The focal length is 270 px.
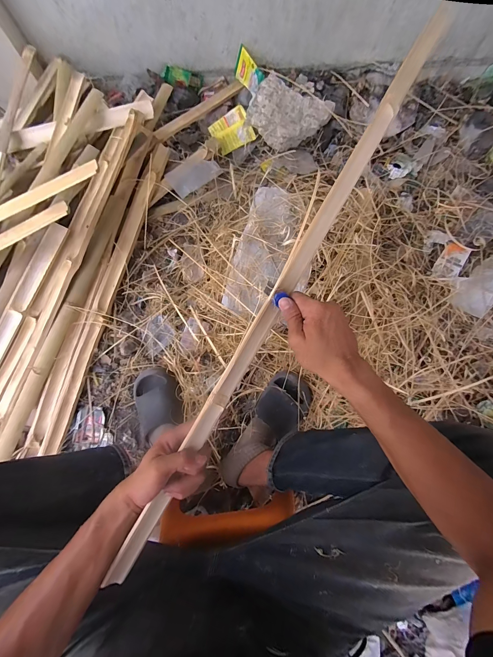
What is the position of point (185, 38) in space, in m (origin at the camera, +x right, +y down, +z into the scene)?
(-0.169, -0.807, 0.766)

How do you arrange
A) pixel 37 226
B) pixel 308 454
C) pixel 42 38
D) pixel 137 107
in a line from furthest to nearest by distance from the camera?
pixel 42 38, pixel 137 107, pixel 37 226, pixel 308 454

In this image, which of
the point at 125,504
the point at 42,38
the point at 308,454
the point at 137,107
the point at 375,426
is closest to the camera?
the point at 375,426

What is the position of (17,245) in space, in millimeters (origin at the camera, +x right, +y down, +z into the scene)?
(-560, -201, 670)

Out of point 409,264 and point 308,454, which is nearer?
point 308,454

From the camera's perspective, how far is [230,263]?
69.2cm

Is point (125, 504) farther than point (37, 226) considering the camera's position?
No

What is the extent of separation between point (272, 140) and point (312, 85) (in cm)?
23.1

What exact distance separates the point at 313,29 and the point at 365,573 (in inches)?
47.92

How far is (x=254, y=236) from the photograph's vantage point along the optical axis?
0.689 meters

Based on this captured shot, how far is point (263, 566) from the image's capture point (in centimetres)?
38.1

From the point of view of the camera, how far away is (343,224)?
0.676 m

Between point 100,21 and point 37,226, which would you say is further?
point 100,21

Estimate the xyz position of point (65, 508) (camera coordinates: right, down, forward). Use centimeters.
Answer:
(-29.2, 29.0, 44.0)

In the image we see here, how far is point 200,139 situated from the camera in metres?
0.883

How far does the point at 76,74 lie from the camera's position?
26.76 inches

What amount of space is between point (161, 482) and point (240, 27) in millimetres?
1100

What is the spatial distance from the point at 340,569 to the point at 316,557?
33mm

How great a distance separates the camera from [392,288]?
0.663 metres

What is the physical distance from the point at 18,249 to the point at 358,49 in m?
1.083

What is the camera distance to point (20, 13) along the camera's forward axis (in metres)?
0.710

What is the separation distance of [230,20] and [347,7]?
30.9cm

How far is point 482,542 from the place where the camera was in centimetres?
26.4
